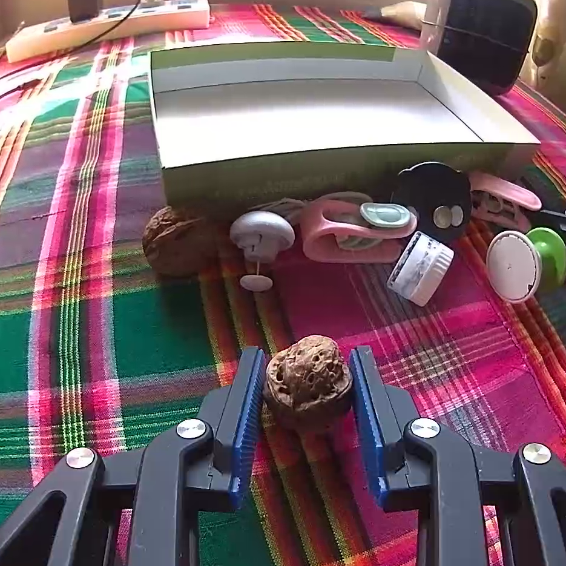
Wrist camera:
(1) Which direction on screen, down or up, brings the walnut at pixel column 310, row 379 to the shallow green-and-white box at pixel column 252, row 123?
Solution: up
(2) Do you think the walnut at pixel column 310, row 379 is narrow enough for the gripper fingers if they open to 4 cm? Yes or no?
Solution: Yes.
(3) hey, quick one: if someone slid the shallow green-and-white box at pixel column 252, row 123 over to the walnut at pixel column 310, row 379, would it be getting closer to the camera or farther from it?
Solution: closer
